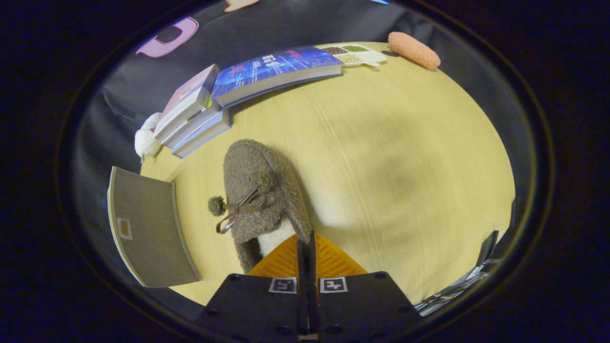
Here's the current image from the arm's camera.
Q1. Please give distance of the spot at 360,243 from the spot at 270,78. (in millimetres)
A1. 337 mm

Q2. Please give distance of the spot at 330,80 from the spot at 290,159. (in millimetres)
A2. 212 mm

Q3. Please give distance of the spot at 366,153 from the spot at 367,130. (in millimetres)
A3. 44 mm

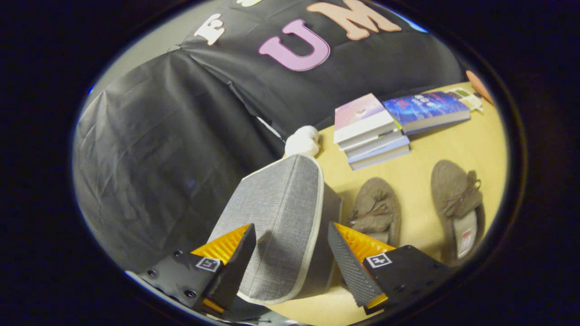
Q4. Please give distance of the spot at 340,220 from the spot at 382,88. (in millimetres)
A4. 676 mm

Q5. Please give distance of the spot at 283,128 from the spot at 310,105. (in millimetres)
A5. 240 mm

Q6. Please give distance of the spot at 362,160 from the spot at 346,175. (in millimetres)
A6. 65 mm

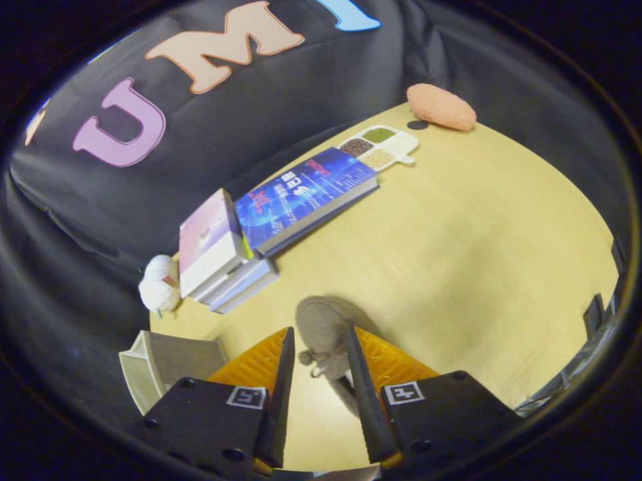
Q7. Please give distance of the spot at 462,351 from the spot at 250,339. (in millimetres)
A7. 349 mm

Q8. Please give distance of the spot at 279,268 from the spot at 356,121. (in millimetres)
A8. 608 mm

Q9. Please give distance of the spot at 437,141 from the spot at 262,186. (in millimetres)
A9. 416 mm

